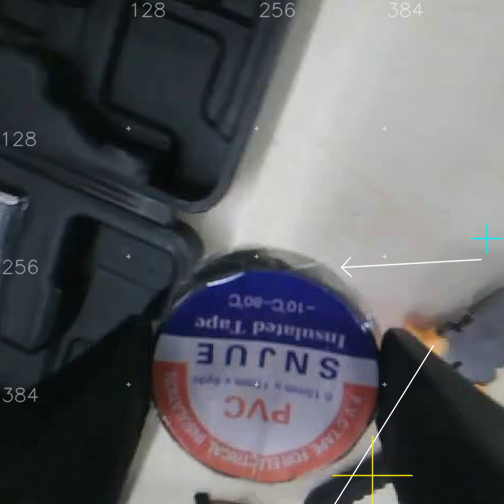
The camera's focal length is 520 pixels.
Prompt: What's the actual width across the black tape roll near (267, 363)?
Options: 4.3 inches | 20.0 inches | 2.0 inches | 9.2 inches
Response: 2.0 inches

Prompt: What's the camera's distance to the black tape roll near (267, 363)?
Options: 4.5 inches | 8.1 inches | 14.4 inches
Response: 4.5 inches

